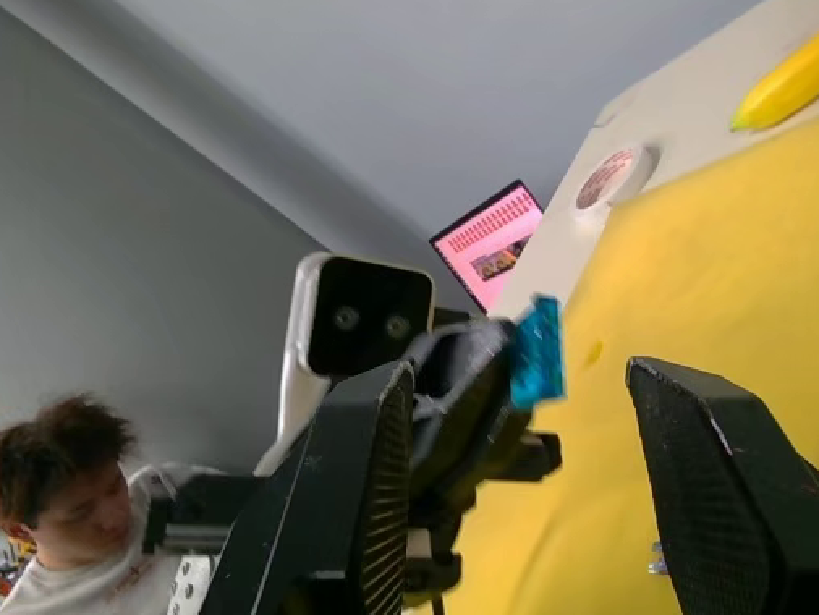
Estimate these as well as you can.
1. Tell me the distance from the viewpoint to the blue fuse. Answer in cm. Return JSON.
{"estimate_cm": 12.0}
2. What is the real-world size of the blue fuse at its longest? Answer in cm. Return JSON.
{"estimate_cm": 2.1}
